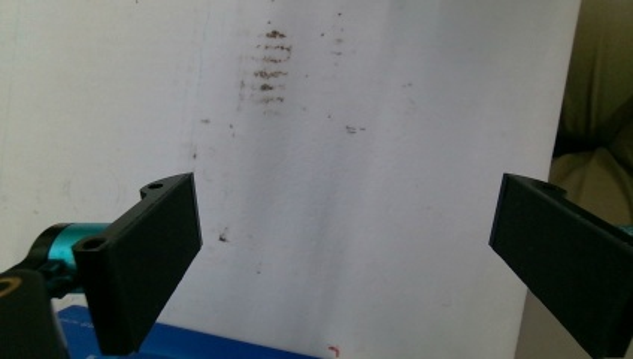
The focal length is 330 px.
### What's the camera's distance to the point at (139, 121)? Roughly is fine. Tell me briefly.
287 mm or so.

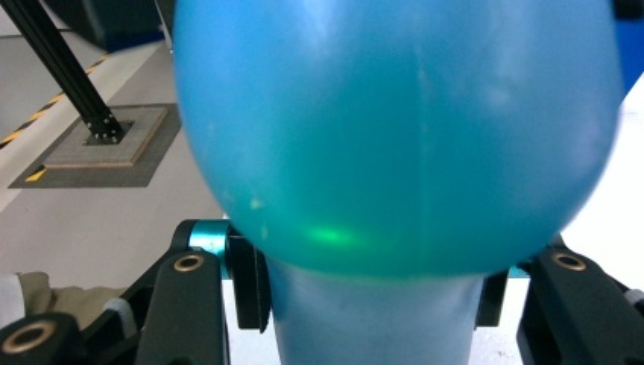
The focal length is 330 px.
### What's the camera's distance to the point at (304, 72)? Roughly is fine. Tell me briefly.
42 mm or so.

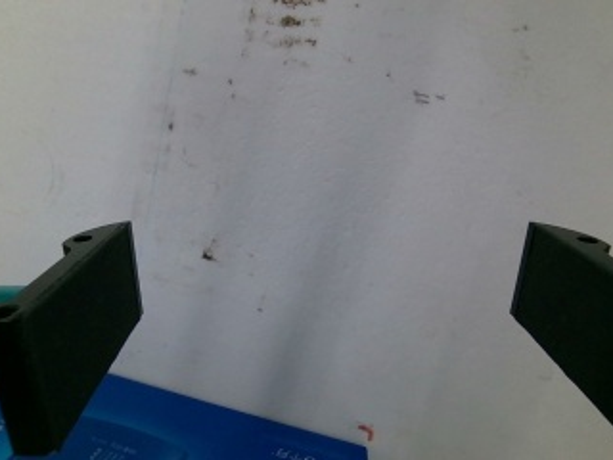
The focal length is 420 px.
### What's the camera's distance to the point at (340, 129)? Roughly is fine. Tell me briefly.
225 mm or so.

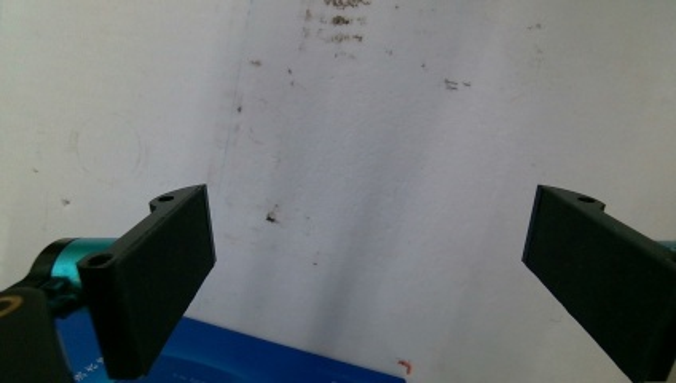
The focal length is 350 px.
### What's the camera's distance to the point at (415, 235)? Roughly is fine. Tell me briefly.
226 mm or so.

